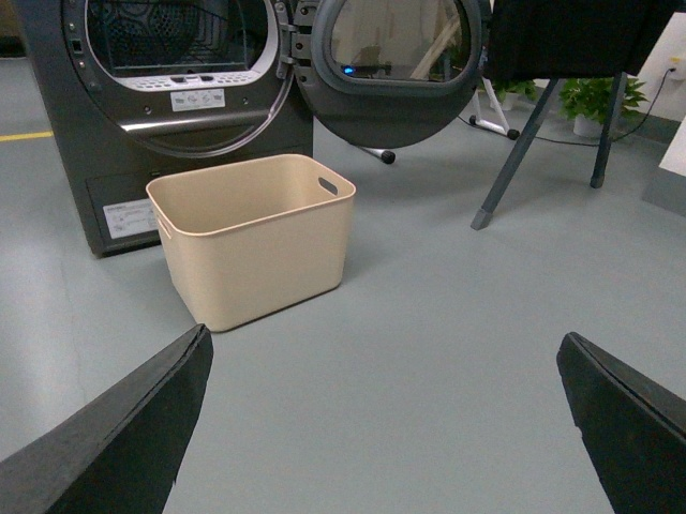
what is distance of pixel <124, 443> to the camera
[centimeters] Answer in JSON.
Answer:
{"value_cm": 6.8}
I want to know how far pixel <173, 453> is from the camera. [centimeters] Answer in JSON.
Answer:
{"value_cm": 8.4}
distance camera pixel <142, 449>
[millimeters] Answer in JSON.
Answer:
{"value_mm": 73}
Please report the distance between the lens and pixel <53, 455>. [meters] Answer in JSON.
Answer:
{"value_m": 0.061}
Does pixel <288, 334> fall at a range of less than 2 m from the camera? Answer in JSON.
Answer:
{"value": true}
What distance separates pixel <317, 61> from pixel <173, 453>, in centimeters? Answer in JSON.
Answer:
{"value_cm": 105.2}
